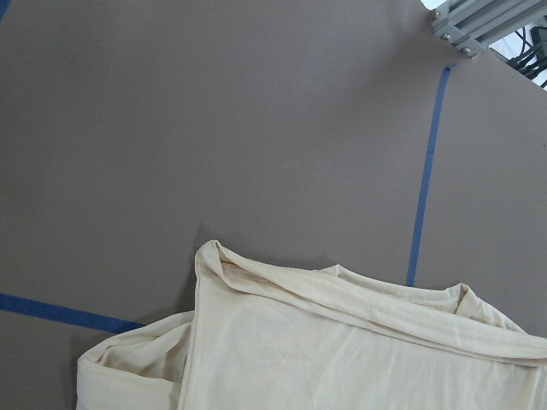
Question: Which is farther from the spot the photo was taken from, the surface at x=526, y=242 or the surface at x=49, y=155?
Answer: surface at x=526, y=242

Question: Which is nearer to us in this shot, the surface at x=381, y=266 or the surface at x=473, y=161?
Answer: surface at x=381, y=266

Question: For this image, is the surface at x=384, y=278 less than 70 centimetres away from the camera?
Answer: yes

